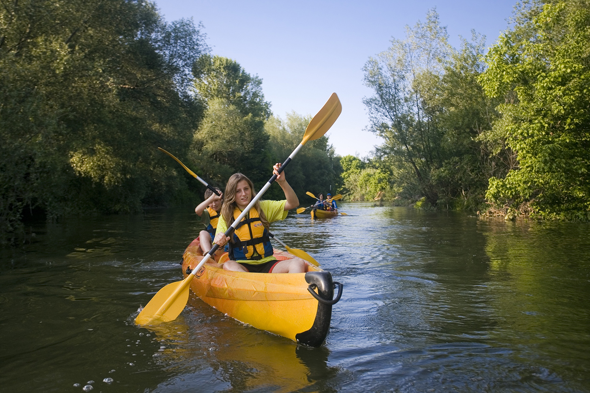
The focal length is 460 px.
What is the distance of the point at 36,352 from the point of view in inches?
116

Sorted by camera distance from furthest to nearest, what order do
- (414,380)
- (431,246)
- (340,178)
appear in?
(340,178), (431,246), (414,380)

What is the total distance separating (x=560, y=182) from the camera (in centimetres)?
1079

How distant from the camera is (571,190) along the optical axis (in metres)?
11.2

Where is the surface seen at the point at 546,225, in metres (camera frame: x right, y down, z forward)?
(5.96, 0.68, 10.90)

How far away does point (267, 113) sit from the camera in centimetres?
4162

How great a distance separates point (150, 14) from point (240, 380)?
12880mm

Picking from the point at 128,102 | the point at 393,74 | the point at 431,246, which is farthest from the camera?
the point at 393,74

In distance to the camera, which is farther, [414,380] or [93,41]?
[93,41]

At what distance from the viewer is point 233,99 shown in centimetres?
3441

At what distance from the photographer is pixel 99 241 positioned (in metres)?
8.98

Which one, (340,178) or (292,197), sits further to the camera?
(340,178)

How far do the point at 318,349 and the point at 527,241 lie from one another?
6347mm

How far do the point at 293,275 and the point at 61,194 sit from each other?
1072 centimetres

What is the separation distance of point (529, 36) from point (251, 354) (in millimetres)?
16097

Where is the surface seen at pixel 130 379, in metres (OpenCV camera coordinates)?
(-0.91, 1.01, 2.53)

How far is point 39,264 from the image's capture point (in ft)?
20.8

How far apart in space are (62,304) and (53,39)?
630 cm

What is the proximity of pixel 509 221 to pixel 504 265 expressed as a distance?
744 centimetres

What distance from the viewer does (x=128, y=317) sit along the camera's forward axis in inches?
150

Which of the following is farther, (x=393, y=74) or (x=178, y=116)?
(x=393, y=74)

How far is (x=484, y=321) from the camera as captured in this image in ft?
11.4

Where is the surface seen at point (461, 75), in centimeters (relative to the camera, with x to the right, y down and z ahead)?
(615, -446, 1695)
